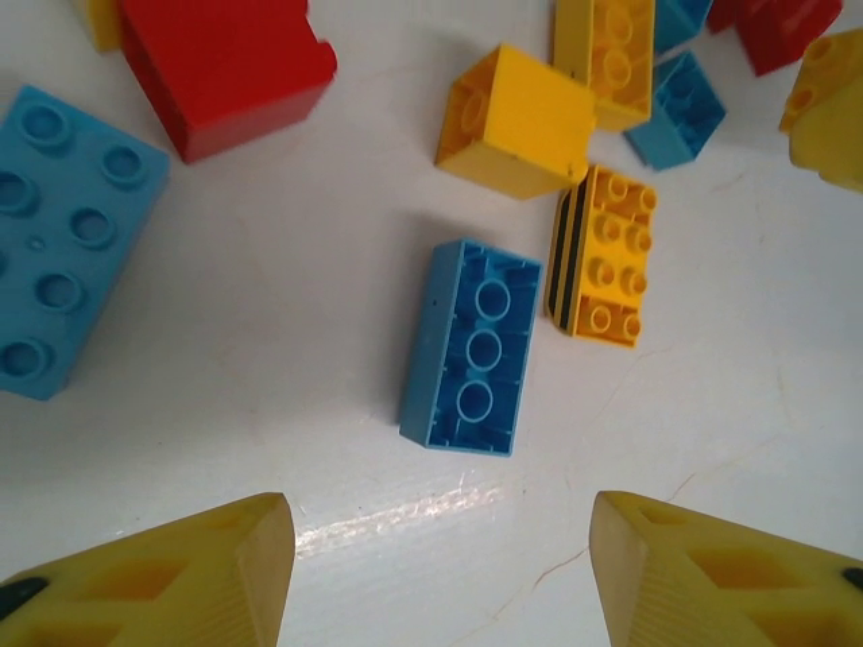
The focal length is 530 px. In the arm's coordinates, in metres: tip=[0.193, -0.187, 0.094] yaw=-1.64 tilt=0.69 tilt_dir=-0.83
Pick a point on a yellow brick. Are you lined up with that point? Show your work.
Yellow brick: pixel (519, 120)
Where the gripper would land if lowered vertically: (313, 444)
Gap right in the image ≈ 0.053 m
Gap up in the image ≈ 0.097 m
Image right, in the arm's axes = (cos(yaw), sin(yaw)) = (cos(-1.64), sin(-1.64)) = (-0.069, -0.998)
Image up, in the arm's axes = (-sin(yaw), cos(yaw)) = (0.998, -0.069)
Move = gap right · image right + gap up · image up = 0.053 · (-0.069, -0.998) + 0.097 · (0.998, -0.069) = (0.093, -0.060) m
New position = tip + move = (0.193, -0.187) + (0.093, -0.060) = (0.286, -0.247) m
Length of the move = √(0.093² + (-0.060)²) = 0.111 m
Lined up (within 0.02 m)? 0.111 ≥ 0.02, so no
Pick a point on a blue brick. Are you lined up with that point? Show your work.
Blue brick: pixel (468, 360)
Where the gripper would land if lowered vertically: (313, 444)
Gap right in the image ≈ 0.041 m
Gap up in the image ≈ 0.025 m
Image right, in the arm's axes = (cos(yaw), sin(yaw)) = (cos(-1.64), sin(-1.64)) = (-0.069, -0.998)
Image up, in the arm's axes = (-sin(yaw), cos(yaw)) = (0.998, -0.069)
Move = gap right · image right + gap up · image up = 0.041 · (-0.069, -0.998) + 0.025 · (0.998, -0.069) = (0.022, -0.043) m
New position = tip + move = (0.193, -0.187) + (0.022, -0.043) = (0.215, -0.230) m
Length of the move = √(0.022² + (-0.043)²) = 0.048 m
Lined up (within 0.02 m)? 0.048 ≥ 0.02, so no
